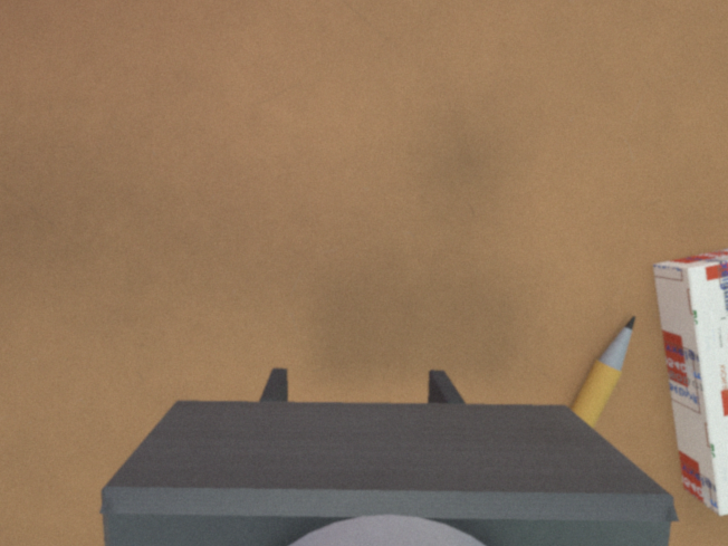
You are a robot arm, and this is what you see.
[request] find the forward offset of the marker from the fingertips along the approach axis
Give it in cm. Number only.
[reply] 5.8
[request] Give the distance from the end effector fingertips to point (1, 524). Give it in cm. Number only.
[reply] 25.9
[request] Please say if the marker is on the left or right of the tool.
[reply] right
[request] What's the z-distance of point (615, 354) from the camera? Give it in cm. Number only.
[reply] 23.5
